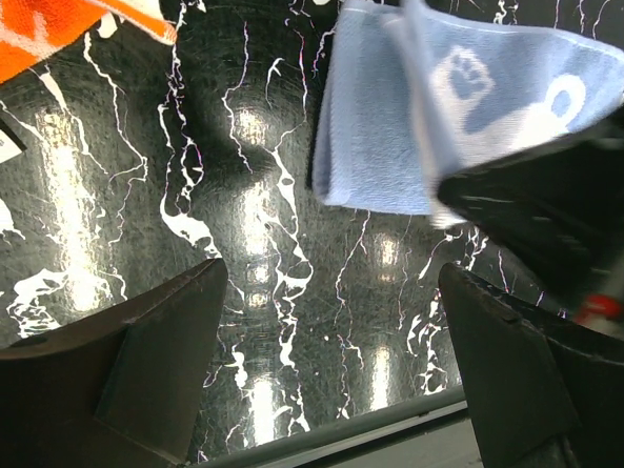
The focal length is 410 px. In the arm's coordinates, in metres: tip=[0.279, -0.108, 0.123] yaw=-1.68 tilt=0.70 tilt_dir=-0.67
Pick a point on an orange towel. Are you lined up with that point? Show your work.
Orange towel: at (49, 0)
Spot straight below the gripper: (258, 202)
Offset right in the picture: about -0.088 m
Offset up in the picture: about 0.100 m
Picture right, in the arm's axes = (cos(yaw), sin(yaw)) = (cos(-1.68), sin(-1.68)) = (-0.109, -0.994)
Picture up, in the arm's axes = (-sin(yaw), cos(yaw)) = (0.994, -0.109)
Move = offset right * picture right + offset up * picture up = -0.088 * (-0.109, -0.994) + 0.100 * (0.994, -0.109) = (0.109, 0.077) m
New position = tip + move = (0.279, -0.108) + (0.109, 0.077) = (0.388, -0.031) m
Distance to move = sqrt(0.109^2 + 0.077^2) = 0.133 m
Lined up (within 0.02 m)? 0.133 >= 0.02, so no
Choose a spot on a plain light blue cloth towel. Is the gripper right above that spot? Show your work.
Plain light blue cloth towel: at (436, 94)
Spot straight below the gripper: (258, 202)
Offset right in the picture: about 0.108 m
Offset up in the picture: about 0.065 m
Picture right, in the arm's axes = (cos(yaw), sin(yaw)) = (cos(-1.68), sin(-1.68)) = (-0.109, -0.994)
Picture up, in the arm's axes = (-sin(yaw), cos(yaw)) = (0.994, -0.109)
Move = offset right * picture right + offset up * picture up = 0.108 * (-0.109, -0.994) + 0.065 * (0.994, -0.109) = (0.053, -0.114) m
New position = tip + move = (0.279, -0.108) + (0.053, -0.114) = (0.332, -0.222) m
Distance to move = sqrt(0.053^2 + (-0.114)^2) = 0.126 m
Lined up (within 0.02 m)? 0.126 >= 0.02, so no
